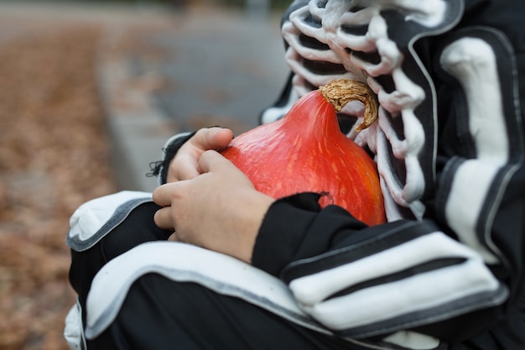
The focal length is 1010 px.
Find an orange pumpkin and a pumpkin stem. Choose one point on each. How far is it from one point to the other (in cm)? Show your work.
Orange pumpkin: pixel (314, 155), depth ≈ 96.5 cm
Pumpkin stem: pixel (350, 94), depth ≈ 96.9 cm
Offset across the image ≈ 6.8 cm
Depth offset = 96.9 - 96.5 = 0.4 cm
Straight-line distance = sqrt(offset across the image^2 + depth offset^2) = sqrt(6.8^2 + 0.4^2) = 6.8 cm
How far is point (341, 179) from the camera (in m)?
0.95
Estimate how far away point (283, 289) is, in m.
0.86
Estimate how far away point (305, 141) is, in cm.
97.5
